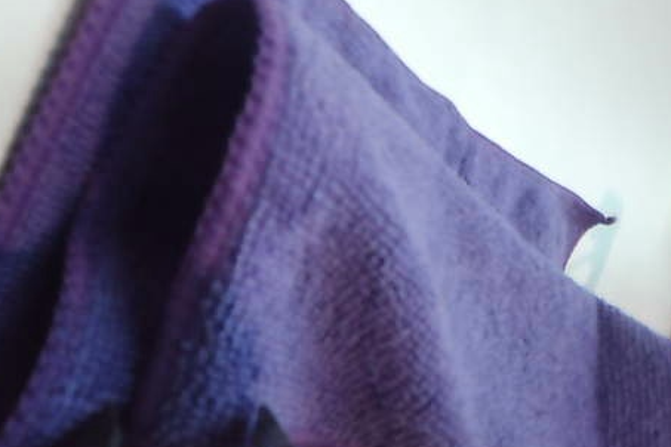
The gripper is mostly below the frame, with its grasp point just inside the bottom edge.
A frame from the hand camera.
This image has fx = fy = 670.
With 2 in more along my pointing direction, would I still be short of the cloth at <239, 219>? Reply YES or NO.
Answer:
NO.
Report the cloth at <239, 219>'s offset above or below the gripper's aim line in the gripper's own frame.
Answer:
Up: 0.9 in.
